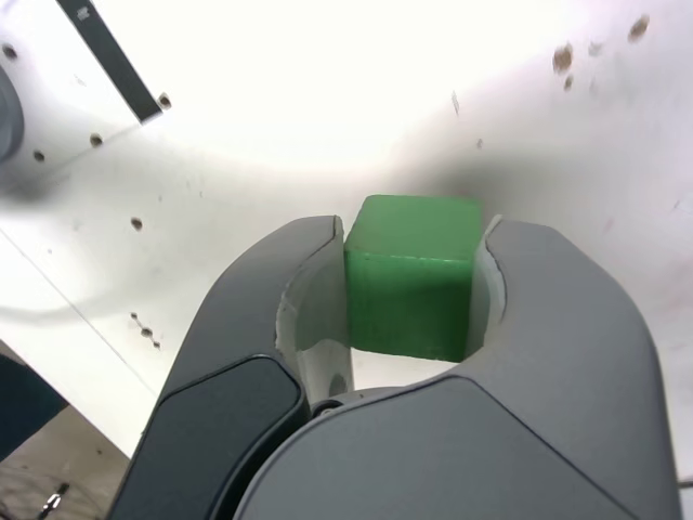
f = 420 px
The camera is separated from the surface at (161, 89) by 0.279 metres.
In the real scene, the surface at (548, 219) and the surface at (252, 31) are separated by 0.233 metres, point to point.
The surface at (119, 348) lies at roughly 0.415 metres from the camera.
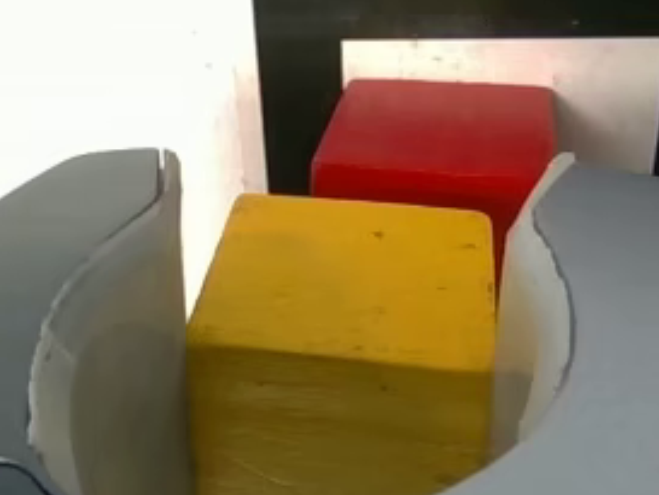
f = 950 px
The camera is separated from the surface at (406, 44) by 0.194 metres.
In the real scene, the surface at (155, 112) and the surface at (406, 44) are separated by 0.058 metres, point to point.
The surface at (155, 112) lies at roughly 0.211 metres from the camera.
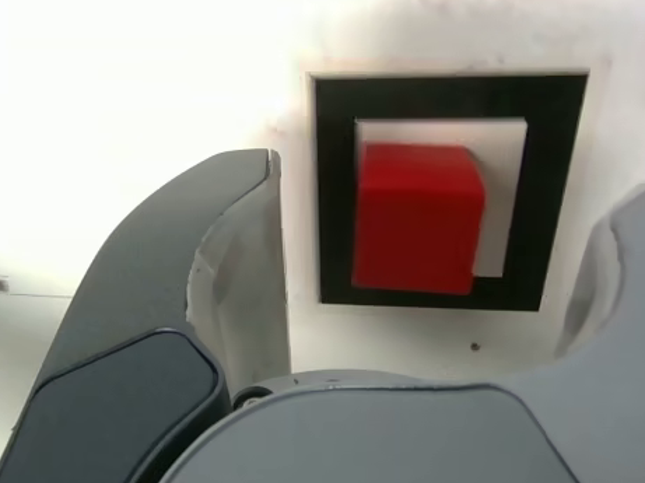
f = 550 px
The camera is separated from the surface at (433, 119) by 0.208 metres.
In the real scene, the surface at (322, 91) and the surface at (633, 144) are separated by 0.116 metres, point to point.
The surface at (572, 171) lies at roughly 0.216 metres from the camera.
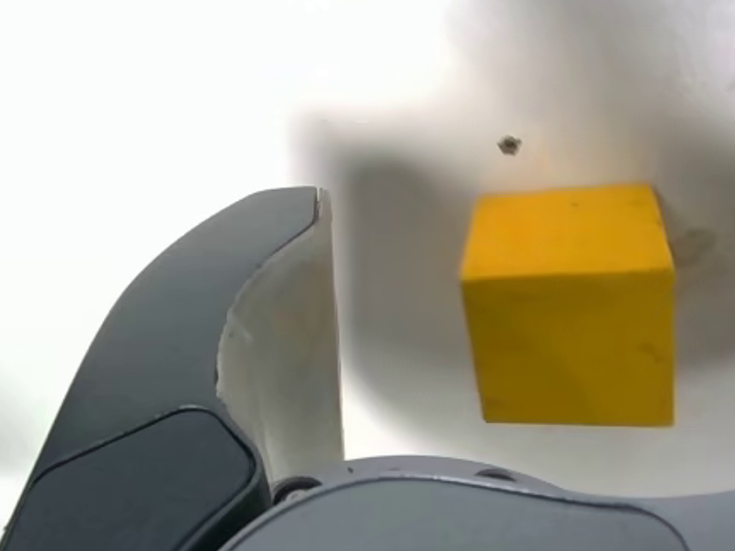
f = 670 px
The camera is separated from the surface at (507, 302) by 0.142 metres.
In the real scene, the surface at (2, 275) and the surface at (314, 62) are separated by 0.148 metres, point to point.
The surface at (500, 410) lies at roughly 0.156 metres from the camera.
